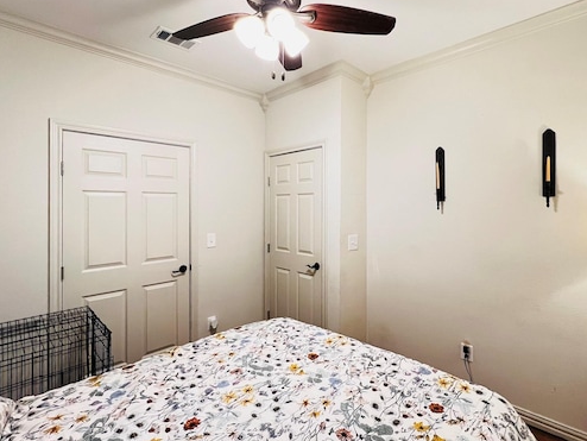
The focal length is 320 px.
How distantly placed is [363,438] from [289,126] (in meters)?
2.59

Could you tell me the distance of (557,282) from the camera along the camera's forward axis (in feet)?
5.96

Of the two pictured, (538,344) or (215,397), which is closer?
(215,397)

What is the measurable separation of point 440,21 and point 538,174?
1.15 metres

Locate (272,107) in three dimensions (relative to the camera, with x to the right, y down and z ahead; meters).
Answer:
(-0.20, -1.17, 3.26)

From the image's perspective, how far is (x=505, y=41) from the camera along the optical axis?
76.5 inches

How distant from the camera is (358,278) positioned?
2.81 metres

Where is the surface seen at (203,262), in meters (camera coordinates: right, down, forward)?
(-0.79, 0.37, 3.00)

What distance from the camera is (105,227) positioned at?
2.52m

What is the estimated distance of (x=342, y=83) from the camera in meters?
2.57

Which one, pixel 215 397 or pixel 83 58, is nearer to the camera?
pixel 215 397

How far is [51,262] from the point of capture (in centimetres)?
231

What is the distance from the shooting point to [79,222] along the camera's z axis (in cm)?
242

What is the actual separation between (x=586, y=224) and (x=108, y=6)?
10.1ft

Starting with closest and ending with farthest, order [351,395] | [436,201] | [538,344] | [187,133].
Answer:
[351,395] → [538,344] → [436,201] → [187,133]

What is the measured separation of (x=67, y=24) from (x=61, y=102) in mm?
504

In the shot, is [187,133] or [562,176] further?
[187,133]

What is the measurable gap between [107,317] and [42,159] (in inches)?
47.4

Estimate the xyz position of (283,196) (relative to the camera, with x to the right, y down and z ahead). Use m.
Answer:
(-0.08, -0.24, 3.17)

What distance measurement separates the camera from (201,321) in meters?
2.98

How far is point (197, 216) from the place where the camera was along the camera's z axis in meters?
2.95

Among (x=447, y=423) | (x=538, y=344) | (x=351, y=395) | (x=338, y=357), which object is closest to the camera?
(x=447, y=423)

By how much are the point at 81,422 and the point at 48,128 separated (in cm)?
191
